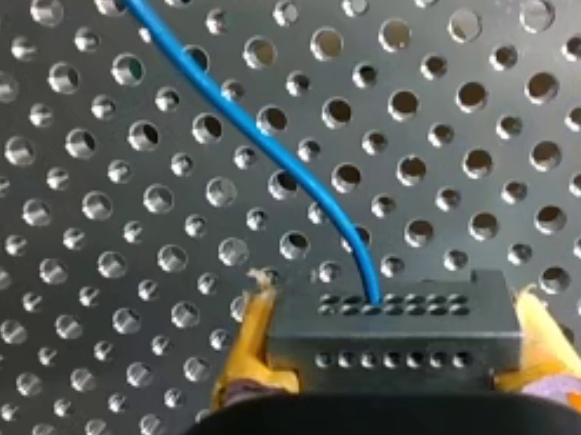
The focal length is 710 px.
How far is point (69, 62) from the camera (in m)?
0.212
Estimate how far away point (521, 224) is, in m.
0.218
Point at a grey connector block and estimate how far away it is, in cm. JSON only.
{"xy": [429, 342], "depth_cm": 12.2}
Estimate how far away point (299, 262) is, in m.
0.226
